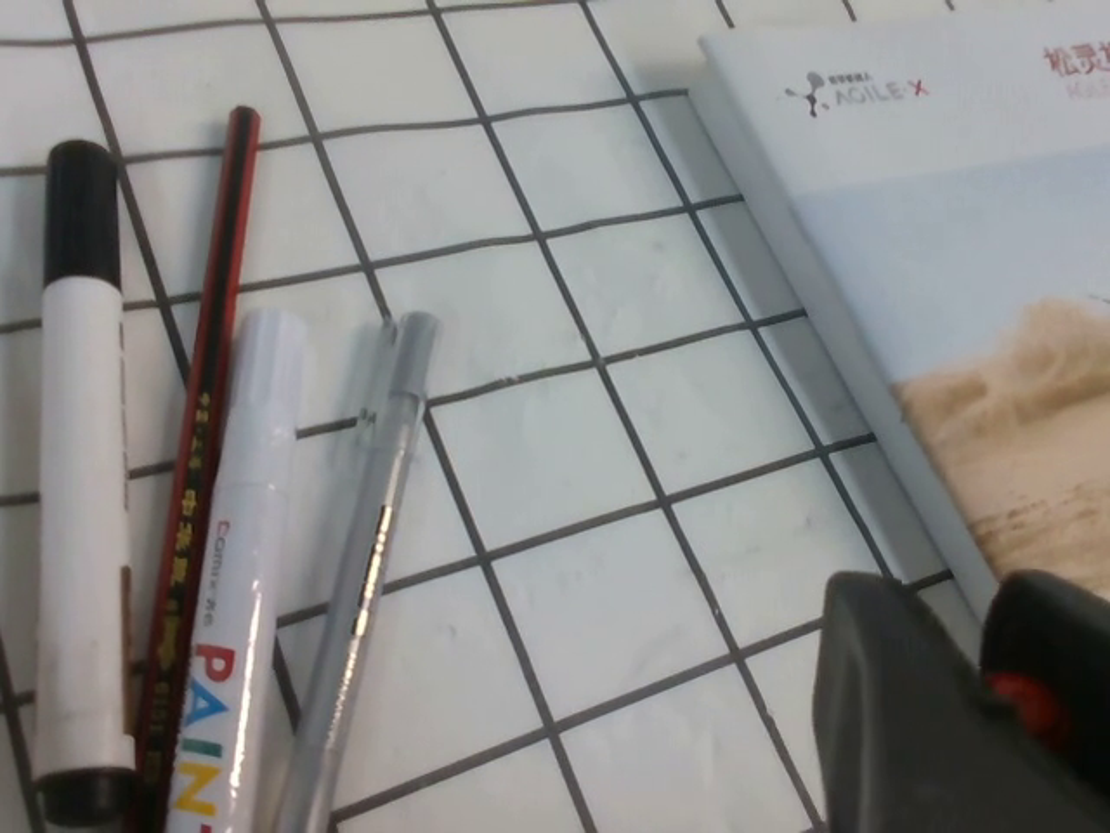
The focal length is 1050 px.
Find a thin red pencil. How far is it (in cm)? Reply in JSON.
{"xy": [198, 452], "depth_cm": 21.7}
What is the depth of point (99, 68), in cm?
25.9
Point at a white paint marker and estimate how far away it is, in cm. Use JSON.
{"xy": [217, 762], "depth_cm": 18.4}
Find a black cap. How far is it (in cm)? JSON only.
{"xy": [82, 217], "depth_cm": 22.5}
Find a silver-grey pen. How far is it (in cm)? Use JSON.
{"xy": [337, 672], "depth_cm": 20.5}
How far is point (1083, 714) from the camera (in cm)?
10.2
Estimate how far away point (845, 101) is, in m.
0.30
